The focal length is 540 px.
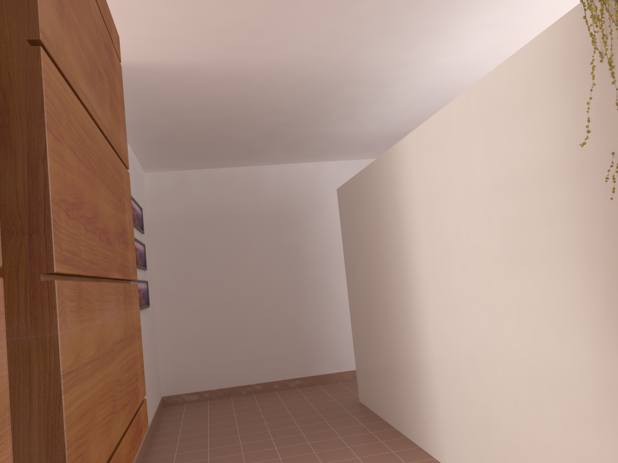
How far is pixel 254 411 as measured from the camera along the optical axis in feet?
16.7

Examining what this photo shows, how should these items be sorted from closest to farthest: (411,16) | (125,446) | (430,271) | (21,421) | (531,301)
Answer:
1. (21,421)
2. (125,446)
3. (531,301)
4. (411,16)
5. (430,271)

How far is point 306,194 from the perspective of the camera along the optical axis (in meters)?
6.24

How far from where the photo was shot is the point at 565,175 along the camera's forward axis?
194 cm

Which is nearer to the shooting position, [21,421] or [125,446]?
[21,421]

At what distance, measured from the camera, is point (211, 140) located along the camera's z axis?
4893 mm

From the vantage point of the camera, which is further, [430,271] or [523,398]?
[430,271]

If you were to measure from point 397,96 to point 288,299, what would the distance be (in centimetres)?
277

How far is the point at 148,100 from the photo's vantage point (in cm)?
372

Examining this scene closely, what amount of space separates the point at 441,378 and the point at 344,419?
1561mm

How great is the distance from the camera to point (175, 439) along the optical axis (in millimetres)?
4409

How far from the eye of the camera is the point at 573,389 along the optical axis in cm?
200

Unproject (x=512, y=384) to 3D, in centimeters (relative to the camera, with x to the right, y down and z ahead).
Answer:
(90, 68, 241)

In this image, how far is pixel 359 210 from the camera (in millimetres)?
4540

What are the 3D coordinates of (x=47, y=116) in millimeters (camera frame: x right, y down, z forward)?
(-380, -167, 793)

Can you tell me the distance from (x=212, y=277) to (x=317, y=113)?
2.40 m

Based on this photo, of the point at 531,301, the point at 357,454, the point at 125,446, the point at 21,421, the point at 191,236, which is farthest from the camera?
the point at 191,236

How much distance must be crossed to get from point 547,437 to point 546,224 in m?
0.86

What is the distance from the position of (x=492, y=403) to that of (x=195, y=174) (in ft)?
14.1

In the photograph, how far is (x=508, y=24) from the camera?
3090 millimetres

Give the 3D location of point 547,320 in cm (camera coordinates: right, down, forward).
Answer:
(93, 35, 212)

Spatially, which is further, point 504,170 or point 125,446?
point 504,170

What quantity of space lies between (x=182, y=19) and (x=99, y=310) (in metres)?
2.01
